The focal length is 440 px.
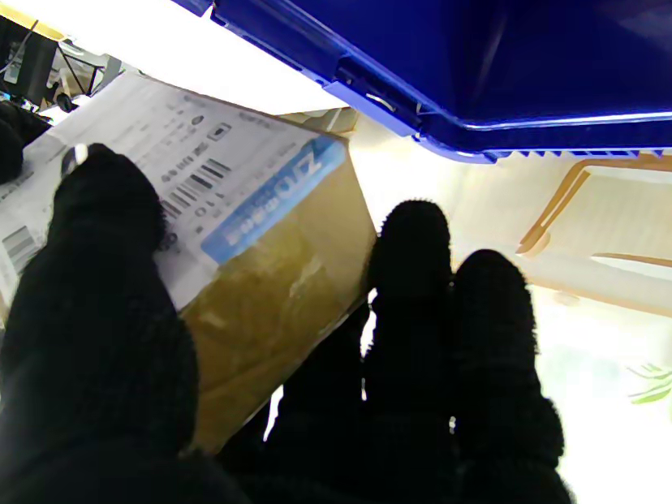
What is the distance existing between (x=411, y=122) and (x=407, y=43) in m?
0.044

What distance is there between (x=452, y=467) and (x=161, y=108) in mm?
125

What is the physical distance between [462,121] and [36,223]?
0.242 meters

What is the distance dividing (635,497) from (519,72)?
0.443 m

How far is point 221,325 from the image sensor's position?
0.092m

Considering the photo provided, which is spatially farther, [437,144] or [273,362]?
[437,144]

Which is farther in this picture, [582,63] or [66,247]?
[582,63]

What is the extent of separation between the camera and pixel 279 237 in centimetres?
9.2

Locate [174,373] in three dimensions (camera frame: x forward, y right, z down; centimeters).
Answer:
(6.2, -2.3, 1.8)

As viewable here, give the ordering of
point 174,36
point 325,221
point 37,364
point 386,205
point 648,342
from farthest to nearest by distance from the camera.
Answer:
point 386,205, point 174,36, point 648,342, point 325,221, point 37,364

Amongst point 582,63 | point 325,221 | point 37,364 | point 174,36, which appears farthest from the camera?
point 174,36

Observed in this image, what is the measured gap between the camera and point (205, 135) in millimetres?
110

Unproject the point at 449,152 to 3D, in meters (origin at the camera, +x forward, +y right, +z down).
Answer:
(0.292, 0.071, -0.063)

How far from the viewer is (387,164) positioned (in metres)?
0.765

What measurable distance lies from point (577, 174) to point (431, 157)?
20.8 cm

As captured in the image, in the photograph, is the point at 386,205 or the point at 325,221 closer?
the point at 325,221

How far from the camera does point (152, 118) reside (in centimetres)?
12.7

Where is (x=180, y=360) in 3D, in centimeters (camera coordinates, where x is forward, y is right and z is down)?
(6.4, -2.3, 1.6)

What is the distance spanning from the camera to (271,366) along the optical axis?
0.344 ft

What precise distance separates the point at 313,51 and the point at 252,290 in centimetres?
17.8

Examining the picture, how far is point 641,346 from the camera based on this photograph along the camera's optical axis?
20.20 inches

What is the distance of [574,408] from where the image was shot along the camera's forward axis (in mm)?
517

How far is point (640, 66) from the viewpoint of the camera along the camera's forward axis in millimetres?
215
